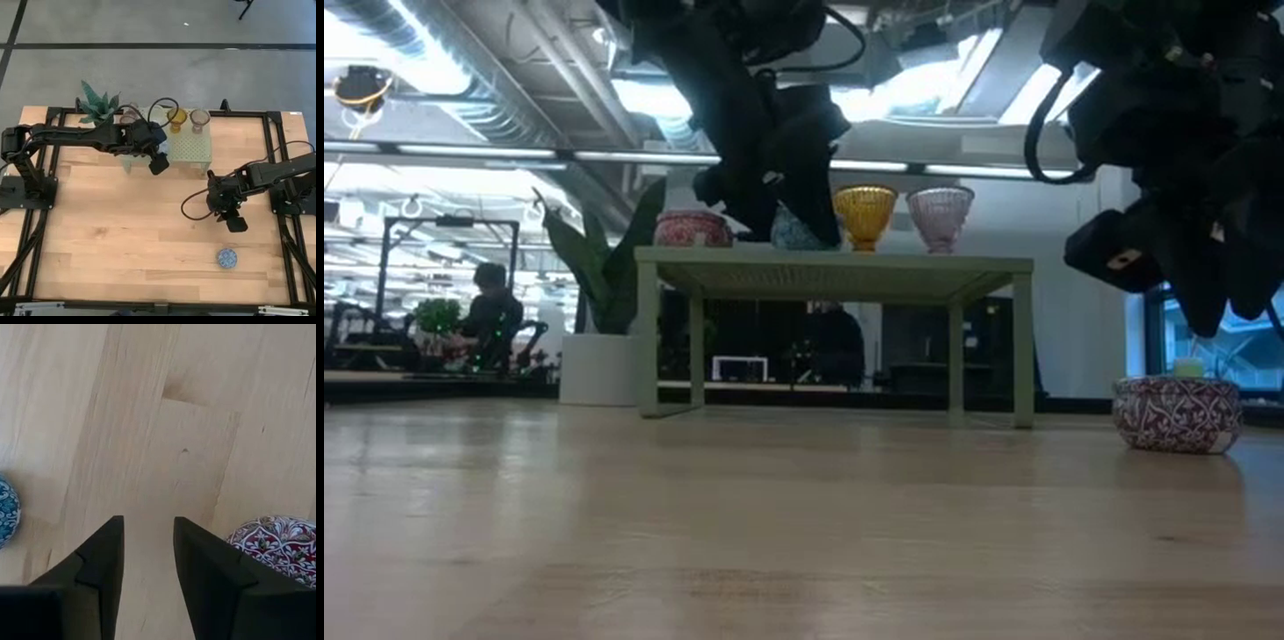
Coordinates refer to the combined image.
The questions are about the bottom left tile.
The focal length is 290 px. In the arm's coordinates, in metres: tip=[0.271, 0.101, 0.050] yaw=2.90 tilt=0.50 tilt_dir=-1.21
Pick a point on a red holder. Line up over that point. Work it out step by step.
Red holder: at (306, 549)
Going straight down, the gripper lands at: (173, 518)
Error right in the image ≈ 0.058 m
Error up in the image ≈ -0.008 m
Image right, in the arm's axes = (cos(yaw), sin(yaw)) = (cos(2.90), sin(2.90)) = (-0.971, 0.239)
Image up, in the arm's axes = (-sin(yaw), cos(yaw)) = (-0.239, -0.971)
Move = error right × image right + error up × image up = 0.058 × (-0.971, 0.239) + (-0.008) × (-0.239, -0.971) = (-0.054, 0.022) m
Goal = tip + move = (0.271, 0.101) + (-0.054, 0.022) = (0.217, 0.123) m
Distance to move = √((-0.054)² + 0.022²) = 0.058 m
Already lined up (within 0.02 m)? 0.058 ≥ 0.02, so no
